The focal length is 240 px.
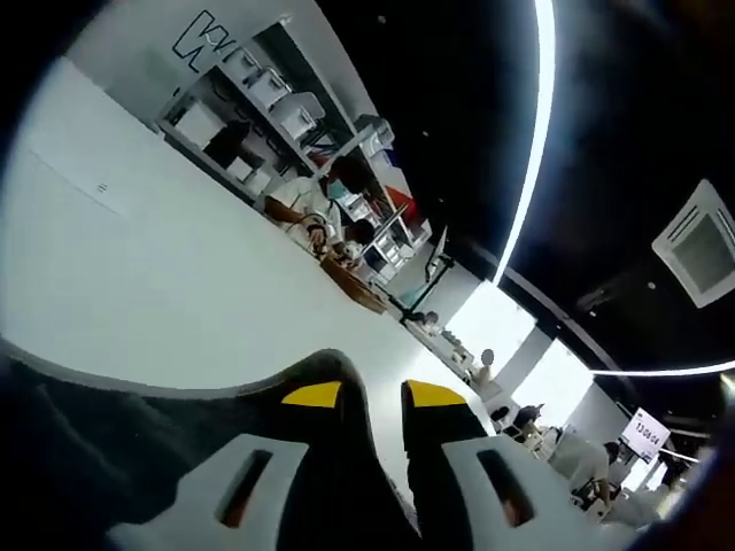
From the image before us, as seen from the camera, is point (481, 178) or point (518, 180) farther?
point (481, 178)

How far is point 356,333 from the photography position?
543 mm

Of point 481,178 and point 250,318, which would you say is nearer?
point 250,318

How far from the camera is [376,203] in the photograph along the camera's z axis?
3.870 m

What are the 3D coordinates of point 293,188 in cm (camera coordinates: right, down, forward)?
(-43.9, -48.4, 125.7)

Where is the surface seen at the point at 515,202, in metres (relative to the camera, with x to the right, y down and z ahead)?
(1.981, -0.996, 2.820)

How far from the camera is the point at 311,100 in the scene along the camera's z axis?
63.12 inches

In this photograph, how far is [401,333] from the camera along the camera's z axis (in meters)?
1.146

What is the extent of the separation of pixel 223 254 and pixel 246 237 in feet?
0.627

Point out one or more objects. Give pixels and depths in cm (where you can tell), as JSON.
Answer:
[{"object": "seated person", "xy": [316, 207], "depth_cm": 138.1}, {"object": "white bench", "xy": [172, 276], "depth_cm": 16.6}, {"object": "bright light strip", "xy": [539, 138], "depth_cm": 135.3}, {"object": "dark grey towel", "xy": [138, 442]}]

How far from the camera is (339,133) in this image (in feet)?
7.854

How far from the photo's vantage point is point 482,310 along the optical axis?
5320 mm

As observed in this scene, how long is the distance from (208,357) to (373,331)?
59.9cm

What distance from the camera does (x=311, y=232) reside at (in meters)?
1.107

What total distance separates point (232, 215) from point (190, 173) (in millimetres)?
187

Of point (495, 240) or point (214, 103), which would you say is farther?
point (495, 240)

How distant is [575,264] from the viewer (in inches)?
105.26

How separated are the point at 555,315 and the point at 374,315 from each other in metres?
5.067
